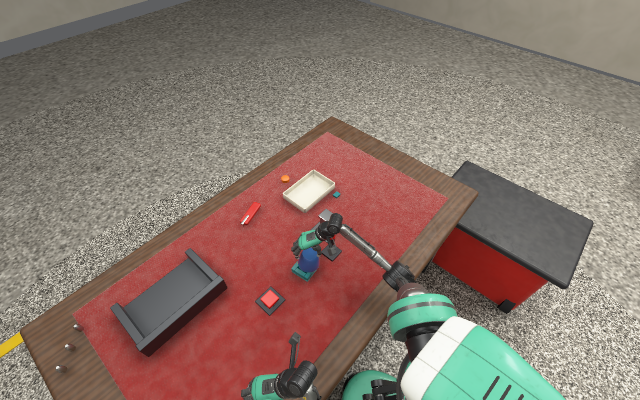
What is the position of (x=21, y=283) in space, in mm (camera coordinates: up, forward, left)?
(-593, 2254, 2121)

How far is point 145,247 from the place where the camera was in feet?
4.813

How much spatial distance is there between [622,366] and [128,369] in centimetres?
267.8

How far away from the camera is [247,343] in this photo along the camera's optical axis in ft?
3.907

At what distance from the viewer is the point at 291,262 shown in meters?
1.412

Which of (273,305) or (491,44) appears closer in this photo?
(273,305)

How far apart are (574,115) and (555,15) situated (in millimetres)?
1676

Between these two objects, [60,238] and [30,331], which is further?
[60,238]

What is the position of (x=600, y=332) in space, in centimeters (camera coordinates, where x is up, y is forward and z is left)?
(-86.0, 205.9, -182.1)

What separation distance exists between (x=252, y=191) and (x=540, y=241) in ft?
5.367

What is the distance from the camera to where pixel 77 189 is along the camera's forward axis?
283.4 centimetres

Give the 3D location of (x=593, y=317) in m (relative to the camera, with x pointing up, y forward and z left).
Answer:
(-0.786, 2.122, -1.829)

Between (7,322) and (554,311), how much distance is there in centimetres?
363.4

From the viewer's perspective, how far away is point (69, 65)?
14.039 ft

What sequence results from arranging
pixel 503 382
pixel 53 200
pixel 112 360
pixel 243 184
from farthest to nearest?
pixel 53 200 > pixel 243 184 > pixel 112 360 > pixel 503 382

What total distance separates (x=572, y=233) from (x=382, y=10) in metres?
5.199

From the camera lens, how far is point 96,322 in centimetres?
123.8

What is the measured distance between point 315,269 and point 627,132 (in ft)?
13.290

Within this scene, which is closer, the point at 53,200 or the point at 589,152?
the point at 53,200

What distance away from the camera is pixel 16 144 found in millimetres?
3225

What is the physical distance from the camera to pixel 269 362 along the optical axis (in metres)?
1.149

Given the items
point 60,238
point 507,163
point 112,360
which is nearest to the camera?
point 112,360

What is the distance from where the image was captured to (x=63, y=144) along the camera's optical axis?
127.12 inches
